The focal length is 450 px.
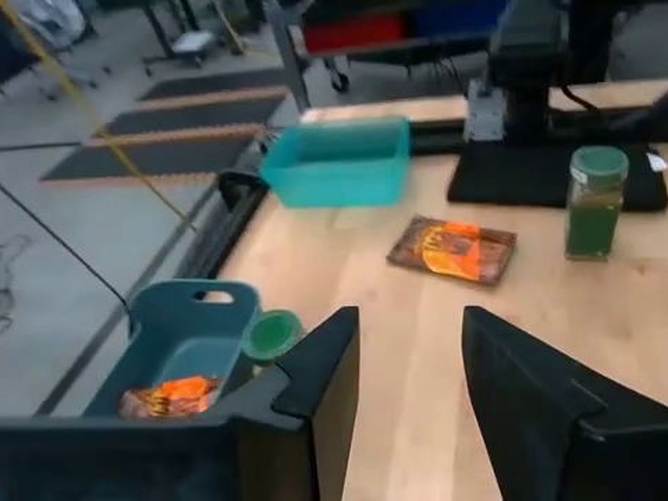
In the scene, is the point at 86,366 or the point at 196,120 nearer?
the point at 86,366

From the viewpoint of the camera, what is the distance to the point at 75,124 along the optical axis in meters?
3.799

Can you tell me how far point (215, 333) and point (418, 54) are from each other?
271.0cm

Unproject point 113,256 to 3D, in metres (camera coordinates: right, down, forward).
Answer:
(-1.072, 0.031, 2.275)

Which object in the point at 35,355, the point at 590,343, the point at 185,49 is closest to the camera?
the point at 590,343

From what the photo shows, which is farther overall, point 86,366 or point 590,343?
point 86,366

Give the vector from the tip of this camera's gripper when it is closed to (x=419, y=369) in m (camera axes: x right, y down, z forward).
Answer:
(0.058, 0.086, 0.287)

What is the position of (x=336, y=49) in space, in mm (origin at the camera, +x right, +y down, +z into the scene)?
(14, -1031, 2319)

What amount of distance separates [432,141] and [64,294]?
2.044 m

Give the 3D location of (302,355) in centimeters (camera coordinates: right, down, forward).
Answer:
(-0.5, 1.8, 7.9)

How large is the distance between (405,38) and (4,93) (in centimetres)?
480.6

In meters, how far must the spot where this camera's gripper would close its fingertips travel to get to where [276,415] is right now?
0.055

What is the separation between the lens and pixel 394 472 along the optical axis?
336 mm

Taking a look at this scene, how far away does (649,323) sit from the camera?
0.367m

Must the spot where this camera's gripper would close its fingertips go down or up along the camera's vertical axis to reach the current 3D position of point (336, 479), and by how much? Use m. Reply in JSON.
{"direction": "down", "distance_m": 0.019}

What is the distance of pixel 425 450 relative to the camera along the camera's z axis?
0.342 meters

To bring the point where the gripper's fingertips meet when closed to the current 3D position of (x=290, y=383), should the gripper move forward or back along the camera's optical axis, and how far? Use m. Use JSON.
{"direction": "back", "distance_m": 0.040}

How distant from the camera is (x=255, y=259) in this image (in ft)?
1.862

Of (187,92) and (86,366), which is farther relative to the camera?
(187,92)

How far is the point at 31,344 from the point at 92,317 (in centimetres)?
25.6

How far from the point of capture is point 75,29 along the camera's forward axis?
198.26 inches

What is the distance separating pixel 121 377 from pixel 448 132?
51.8 centimetres

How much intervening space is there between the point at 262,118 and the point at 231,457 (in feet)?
10.402

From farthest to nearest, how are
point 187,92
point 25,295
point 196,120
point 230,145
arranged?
point 187,92
point 196,120
point 230,145
point 25,295

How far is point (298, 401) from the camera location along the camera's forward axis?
0.063 m

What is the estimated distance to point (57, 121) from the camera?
155.76 inches

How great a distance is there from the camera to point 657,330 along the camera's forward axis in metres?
0.360
